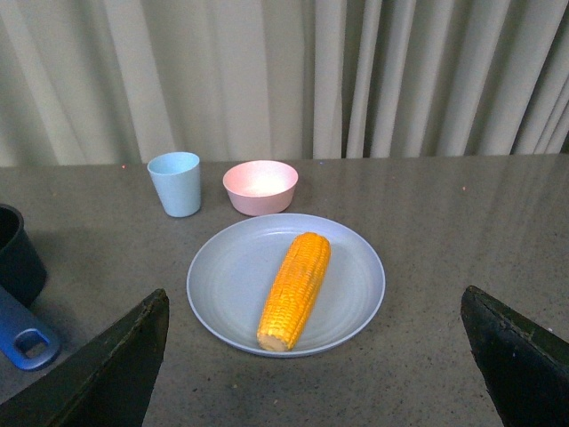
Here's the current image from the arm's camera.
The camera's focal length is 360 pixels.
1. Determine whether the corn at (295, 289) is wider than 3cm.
yes
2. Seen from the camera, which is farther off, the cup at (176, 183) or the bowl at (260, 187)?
bowl
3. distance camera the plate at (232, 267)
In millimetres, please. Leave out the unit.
440
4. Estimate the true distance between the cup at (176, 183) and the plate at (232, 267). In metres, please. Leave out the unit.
0.156
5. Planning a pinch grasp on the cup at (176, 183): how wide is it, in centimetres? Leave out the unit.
6.6
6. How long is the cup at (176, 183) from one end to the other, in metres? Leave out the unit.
0.102
